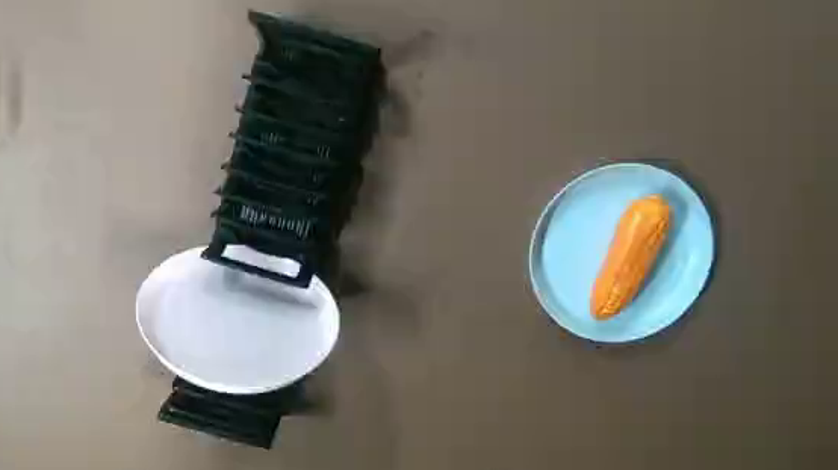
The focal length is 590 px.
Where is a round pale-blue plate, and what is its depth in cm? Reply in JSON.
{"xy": [574, 231], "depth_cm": 60.6}
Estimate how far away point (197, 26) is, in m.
0.579
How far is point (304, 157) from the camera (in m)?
0.565
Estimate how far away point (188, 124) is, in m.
0.601
